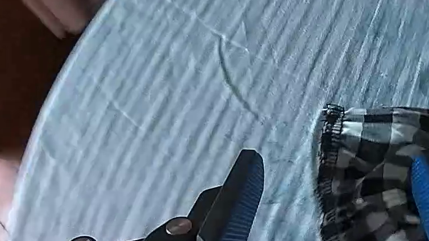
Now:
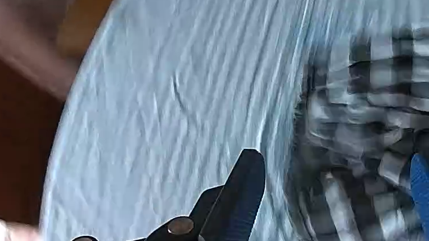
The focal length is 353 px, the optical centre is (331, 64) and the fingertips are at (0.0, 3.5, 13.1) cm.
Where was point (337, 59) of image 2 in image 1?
[409, 61]
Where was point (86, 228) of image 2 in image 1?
[76, 184]
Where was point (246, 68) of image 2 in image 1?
[308, 47]
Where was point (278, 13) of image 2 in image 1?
out of view
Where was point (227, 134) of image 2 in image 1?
[275, 115]
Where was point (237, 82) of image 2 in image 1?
[296, 59]
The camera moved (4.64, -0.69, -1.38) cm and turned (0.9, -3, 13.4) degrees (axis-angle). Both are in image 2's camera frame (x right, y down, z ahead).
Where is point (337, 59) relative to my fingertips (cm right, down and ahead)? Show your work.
Match in image 1: (409, 61)
Lens distortion: small
With the camera's turn undone = (409, 61) rotated by (-0.9, 3, -13.4) degrees = (426, 46)
Disparity in x = 426 − 337 = 89 px
Pixels from centre = 426 − 331 = 95 px
Depth = (focal length × move right − pixels from centre × move ahead) / disparity = (353 × 4.64 − 95 × (-1.38)) / 89 = (1637.92 − (-131.1)) / 89 = 1769.02 / 89 = 19.9 cm
Right of the camera = (x − centre x) × depth / focal length = (337 − 331) × 19.9 / 353 = 0.3 cm
Down from the camera = (y − centre y) × depth / focal length = (59 − 64) × 19.9 / 353 = -0.3 cm
From the fingertips = (right, down, depth) − fingertips = (0.3, -0.3, 19.9) − (0.0, 3.5, 13.1) = (0.3, -3.8, 6.8) cm
Would closing now pinch that exact spot? no
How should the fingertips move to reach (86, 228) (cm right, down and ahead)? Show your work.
Match in image 1: (76, 184)
Lens distortion: too large to triangulate
Depth by eye ≈ 17.0 cm
Right of the camera ≈ -16.0 cm
Down from the camera ≈ 10.7 cm
From the fingertips = (right, down, depth) − fingertips = (-16.0, 10.7, 17.0) − (0.0, 3.5, 13.1) = (-16.0, 7.2, 3.9) cm
Would closing now pinch that exact spot? no
